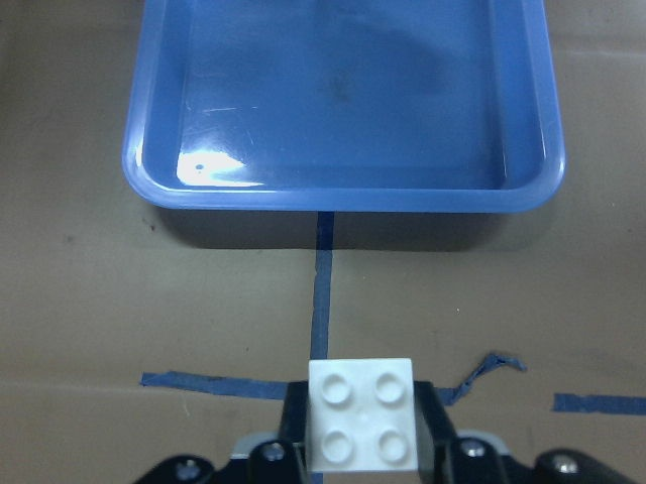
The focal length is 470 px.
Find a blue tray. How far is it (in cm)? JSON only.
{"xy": [286, 105], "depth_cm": 32.2}
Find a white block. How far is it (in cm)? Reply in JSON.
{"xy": [361, 405], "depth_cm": 14.4}
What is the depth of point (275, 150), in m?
0.312
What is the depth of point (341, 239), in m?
0.294
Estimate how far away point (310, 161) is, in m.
0.310
